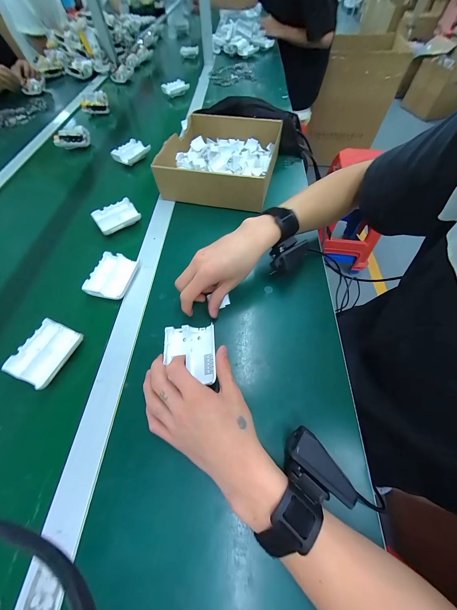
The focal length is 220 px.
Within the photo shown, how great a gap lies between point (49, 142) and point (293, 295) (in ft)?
2.484

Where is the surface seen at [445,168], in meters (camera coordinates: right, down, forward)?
(0.206, -0.130, 0.208)

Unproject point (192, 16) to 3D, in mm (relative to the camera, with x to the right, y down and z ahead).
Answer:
(-196, -1566, 1187)

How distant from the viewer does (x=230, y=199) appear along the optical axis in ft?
1.446

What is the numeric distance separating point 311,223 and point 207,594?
456mm

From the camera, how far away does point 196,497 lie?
0.232m

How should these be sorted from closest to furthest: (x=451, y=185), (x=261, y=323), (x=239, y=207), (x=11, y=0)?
(x=451, y=185)
(x=261, y=323)
(x=239, y=207)
(x=11, y=0)

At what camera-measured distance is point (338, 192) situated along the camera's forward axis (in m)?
0.335

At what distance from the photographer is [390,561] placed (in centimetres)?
18.3

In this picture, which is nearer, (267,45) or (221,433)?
(221,433)

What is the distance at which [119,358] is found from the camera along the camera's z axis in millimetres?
315

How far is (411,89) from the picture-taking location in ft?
5.800

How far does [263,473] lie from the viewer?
200mm

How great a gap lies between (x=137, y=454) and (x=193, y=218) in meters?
0.445

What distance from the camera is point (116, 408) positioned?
10.80 inches

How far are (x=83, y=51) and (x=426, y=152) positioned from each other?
1.319 meters

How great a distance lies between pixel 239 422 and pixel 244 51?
139.1 cm

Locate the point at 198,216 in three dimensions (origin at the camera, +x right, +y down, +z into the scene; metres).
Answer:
(-0.067, -0.200, 0.493)

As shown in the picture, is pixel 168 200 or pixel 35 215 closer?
pixel 168 200

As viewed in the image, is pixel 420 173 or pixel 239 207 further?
pixel 239 207

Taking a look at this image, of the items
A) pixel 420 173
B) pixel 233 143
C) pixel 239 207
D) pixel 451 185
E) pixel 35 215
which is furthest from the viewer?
pixel 35 215

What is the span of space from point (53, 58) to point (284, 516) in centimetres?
155.2

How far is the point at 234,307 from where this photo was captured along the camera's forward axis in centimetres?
34.9
